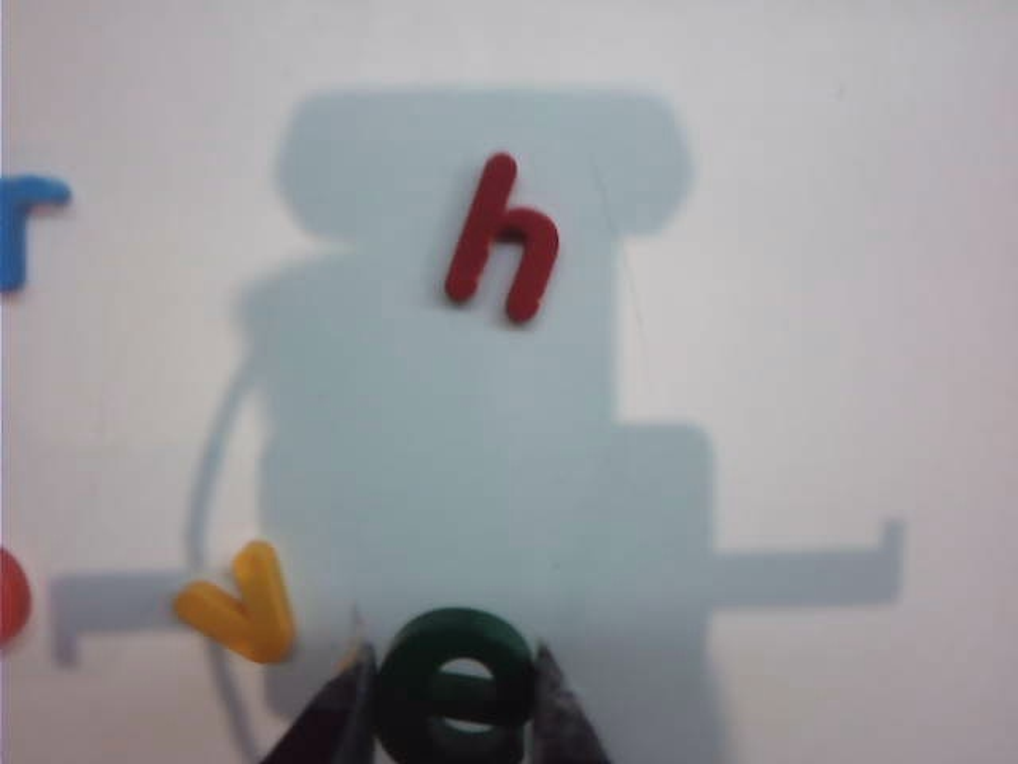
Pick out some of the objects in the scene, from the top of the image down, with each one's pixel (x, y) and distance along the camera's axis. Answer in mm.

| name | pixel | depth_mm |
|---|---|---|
| red plastic piece | [489, 218] | 152 |
| red plastic piece | [15, 591] | 152 |

